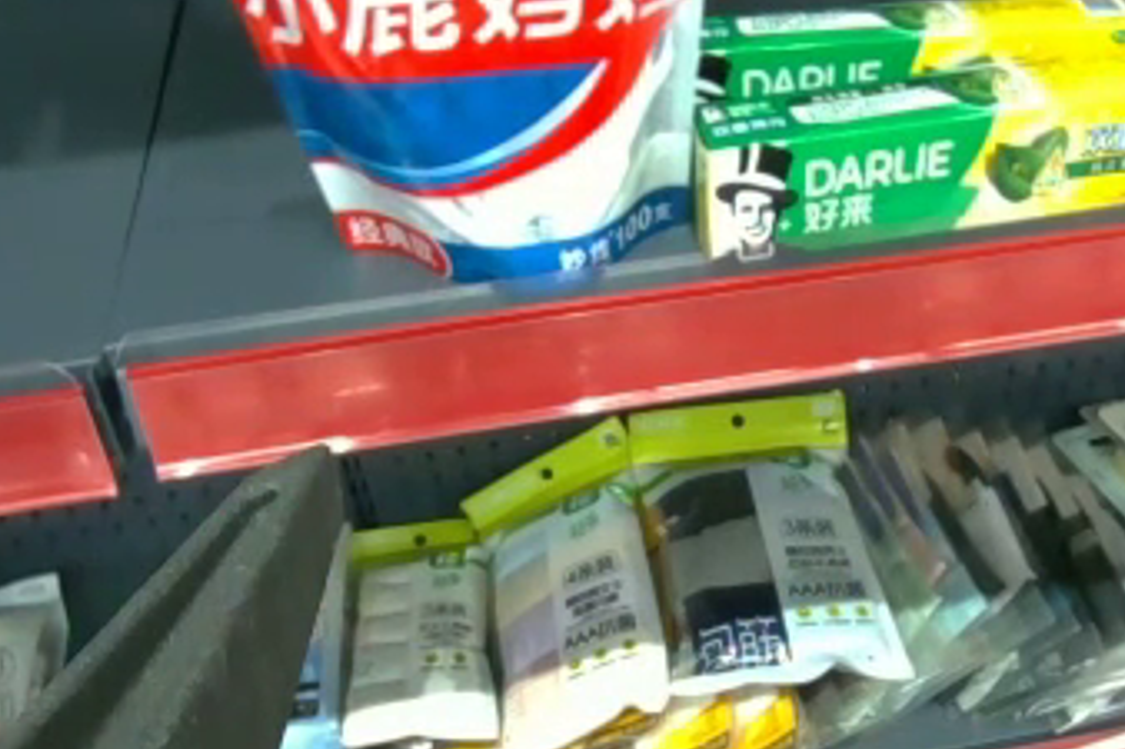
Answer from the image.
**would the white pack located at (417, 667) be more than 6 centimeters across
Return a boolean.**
True

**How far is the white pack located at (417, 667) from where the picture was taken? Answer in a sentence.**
The range from the camera to the white pack located at (417, 667) is 0.679 meters.

